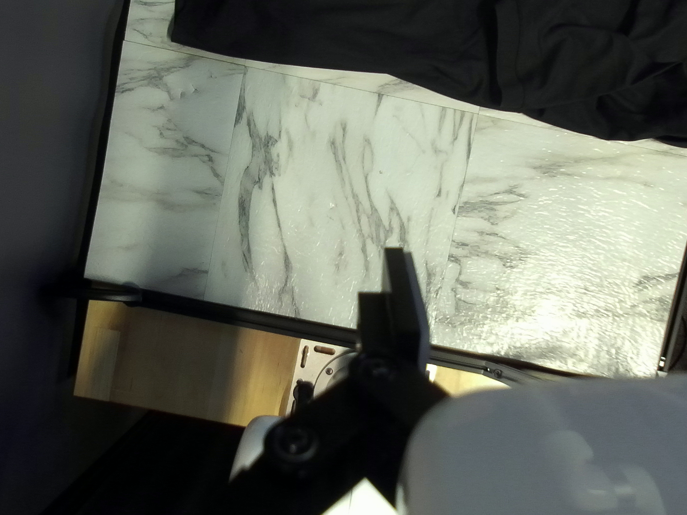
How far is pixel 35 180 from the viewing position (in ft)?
1.893

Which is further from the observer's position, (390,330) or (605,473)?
(390,330)

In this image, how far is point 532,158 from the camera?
679 mm

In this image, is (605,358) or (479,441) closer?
(479,441)

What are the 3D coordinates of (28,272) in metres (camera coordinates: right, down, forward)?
(-0.369, 0.018, 0.601)

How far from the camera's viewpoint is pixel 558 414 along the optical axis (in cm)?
7.1

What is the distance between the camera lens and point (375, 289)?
0.682 metres

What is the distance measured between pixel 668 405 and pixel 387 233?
23.99 inches

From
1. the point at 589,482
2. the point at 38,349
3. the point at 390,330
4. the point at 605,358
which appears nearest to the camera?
the point at 589,482

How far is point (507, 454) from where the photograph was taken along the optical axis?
2.63 inches

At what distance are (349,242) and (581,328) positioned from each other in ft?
1.093

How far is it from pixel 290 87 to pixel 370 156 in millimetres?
134

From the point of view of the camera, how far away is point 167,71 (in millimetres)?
660

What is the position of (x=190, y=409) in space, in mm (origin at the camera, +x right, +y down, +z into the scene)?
(-207, 206, 691)

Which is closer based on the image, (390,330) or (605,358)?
(390,330)

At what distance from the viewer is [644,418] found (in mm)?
70

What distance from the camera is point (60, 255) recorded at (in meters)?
0.656

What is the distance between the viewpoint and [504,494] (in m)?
0.063

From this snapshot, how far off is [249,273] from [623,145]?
517mm

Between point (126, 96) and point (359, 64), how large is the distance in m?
0.299

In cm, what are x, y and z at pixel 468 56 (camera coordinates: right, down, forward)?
(15.7, -25.2, 65.5)

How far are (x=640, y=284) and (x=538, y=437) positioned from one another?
0.724 m

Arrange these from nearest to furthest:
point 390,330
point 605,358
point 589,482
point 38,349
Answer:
point 589,482 < point 390,330 < point 38,349 < point 605,358
